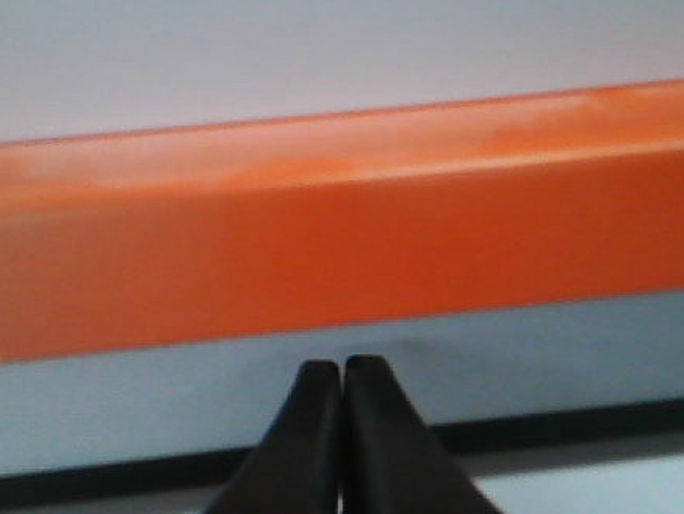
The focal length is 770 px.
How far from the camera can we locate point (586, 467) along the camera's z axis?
14.4cm

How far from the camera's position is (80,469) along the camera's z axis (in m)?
0.139

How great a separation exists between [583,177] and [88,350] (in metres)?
0.069

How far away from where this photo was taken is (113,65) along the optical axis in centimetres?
10.2

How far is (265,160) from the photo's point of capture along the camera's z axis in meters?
0.100

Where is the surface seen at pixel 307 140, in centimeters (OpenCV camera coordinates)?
(-0.5, -1.6, 10.4)

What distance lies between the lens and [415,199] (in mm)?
98

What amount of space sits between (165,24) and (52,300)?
39 mm

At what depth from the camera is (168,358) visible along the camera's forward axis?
12.9 cm

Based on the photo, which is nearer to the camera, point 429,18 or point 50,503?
point 429,18

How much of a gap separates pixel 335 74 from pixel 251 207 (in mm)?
24

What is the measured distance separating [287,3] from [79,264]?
1.72 inches

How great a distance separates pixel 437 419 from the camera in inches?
5.43

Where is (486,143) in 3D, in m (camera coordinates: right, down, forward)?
(0.019, -0.015, 0.101)

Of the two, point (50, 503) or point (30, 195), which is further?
point (50, 503)

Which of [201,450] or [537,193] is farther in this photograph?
[201,450]

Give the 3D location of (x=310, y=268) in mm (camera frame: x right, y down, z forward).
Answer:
(-4, 2, 100)

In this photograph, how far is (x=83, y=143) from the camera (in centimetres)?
10.3

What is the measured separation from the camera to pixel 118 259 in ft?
0.323
